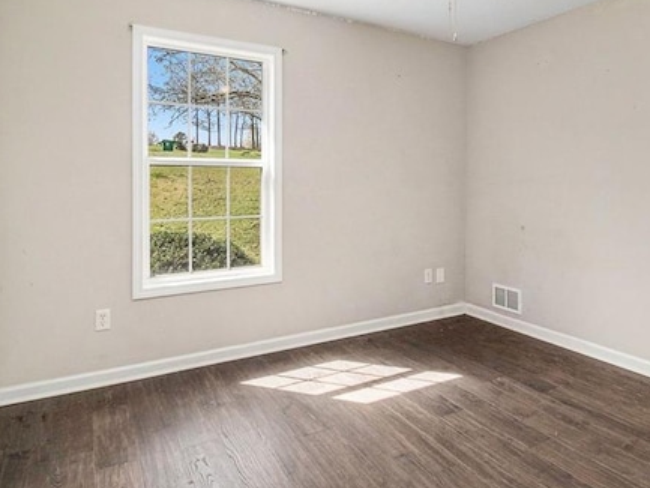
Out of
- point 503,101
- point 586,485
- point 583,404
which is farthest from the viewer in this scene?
point 503,101

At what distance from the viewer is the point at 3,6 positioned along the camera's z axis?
8.67 feet

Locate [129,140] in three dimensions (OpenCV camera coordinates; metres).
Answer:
(-1.18, -0.64, 2.98)

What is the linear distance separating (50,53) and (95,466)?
217 centimetres

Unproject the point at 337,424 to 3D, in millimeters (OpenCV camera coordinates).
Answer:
(71, 917, 2478)

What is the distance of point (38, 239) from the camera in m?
2.82

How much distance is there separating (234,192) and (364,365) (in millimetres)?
1504

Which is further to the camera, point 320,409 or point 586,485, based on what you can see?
point 320,409

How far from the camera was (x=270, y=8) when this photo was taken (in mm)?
3303

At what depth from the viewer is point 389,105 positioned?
3827 millimetres

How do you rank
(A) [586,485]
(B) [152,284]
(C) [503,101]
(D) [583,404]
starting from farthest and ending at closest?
(C) [503,101] → (B) [152,284] → (D) [583,404] → (A) [586,485]

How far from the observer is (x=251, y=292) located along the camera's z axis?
11.3ft

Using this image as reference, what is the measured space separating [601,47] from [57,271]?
147 inches

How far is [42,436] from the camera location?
97.6 inches

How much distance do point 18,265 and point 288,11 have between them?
2.36 m

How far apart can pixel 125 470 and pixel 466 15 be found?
11.5 feet

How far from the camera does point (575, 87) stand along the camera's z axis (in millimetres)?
3206

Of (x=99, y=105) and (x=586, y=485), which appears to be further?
(x=99, y=105)

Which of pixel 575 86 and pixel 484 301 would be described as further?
pixel 484 301

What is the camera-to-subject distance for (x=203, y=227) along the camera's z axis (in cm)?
335

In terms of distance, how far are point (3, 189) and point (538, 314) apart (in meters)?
3.65

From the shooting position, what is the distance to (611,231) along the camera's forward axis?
3058 mm

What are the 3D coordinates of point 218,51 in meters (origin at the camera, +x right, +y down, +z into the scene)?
(-0.71, -1.31, 3.22)
